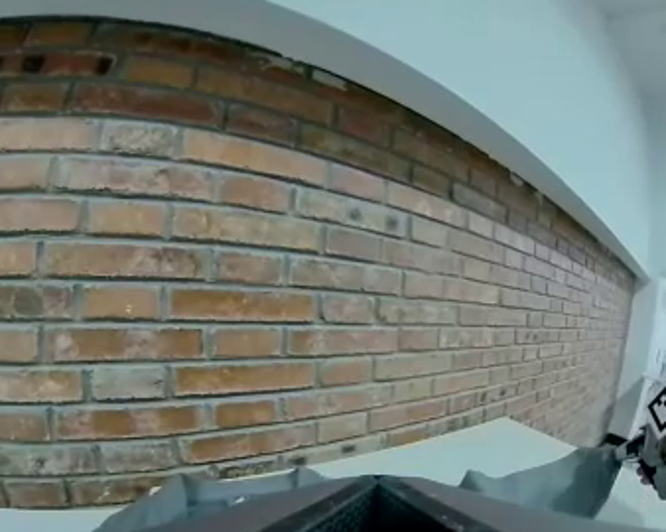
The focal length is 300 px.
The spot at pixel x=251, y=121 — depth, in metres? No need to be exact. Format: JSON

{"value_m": 0.48}

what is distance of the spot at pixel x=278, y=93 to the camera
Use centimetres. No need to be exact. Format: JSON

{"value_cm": 50}

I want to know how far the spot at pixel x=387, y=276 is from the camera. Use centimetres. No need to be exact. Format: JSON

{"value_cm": 58}

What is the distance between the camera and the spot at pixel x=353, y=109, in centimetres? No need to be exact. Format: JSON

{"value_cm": 56}

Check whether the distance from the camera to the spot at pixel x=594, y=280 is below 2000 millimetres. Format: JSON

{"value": true}

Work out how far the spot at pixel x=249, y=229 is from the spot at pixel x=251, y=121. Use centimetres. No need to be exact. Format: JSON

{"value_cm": 18}

